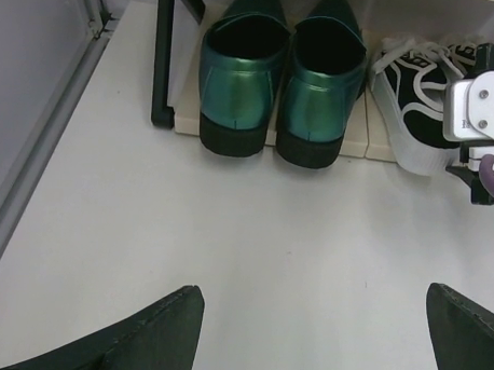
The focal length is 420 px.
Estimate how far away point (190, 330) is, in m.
0.14
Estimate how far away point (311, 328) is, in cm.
40.0
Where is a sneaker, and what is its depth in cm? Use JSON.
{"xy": [411, 72], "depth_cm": 47.6}
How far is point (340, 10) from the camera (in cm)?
53.0
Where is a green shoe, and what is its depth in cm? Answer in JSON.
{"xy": [251, 45], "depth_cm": 44.0}
